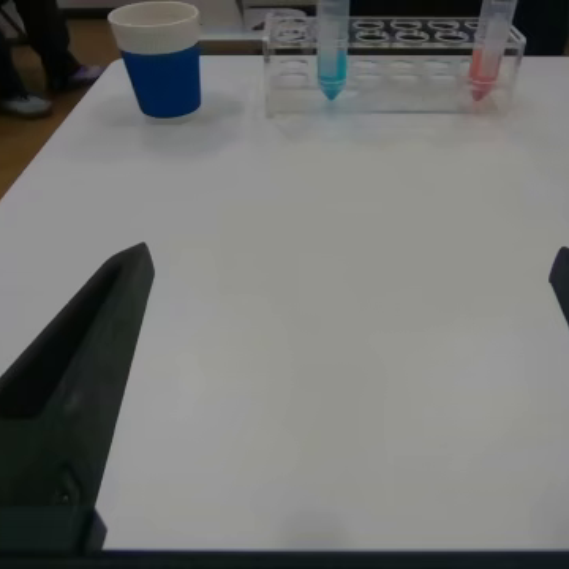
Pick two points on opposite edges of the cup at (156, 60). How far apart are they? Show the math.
Physical span ~ 6.4 cm
Opposite edges: (124, 60), (198, 60)
Span in pixels = 198 - 124 = 74 px
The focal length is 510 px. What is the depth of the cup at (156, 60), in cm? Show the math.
Depth = focal length * physical span / span in pixels = 510 * 6.4 / 74 = 44.1 cm
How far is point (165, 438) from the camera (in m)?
0.24
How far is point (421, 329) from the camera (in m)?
0.29
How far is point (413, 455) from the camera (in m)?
0.24
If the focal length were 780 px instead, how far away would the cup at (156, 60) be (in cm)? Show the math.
Depth = focal length * physical span / span in pixels = 780 * 6.4 / 74 = 67.5 cm
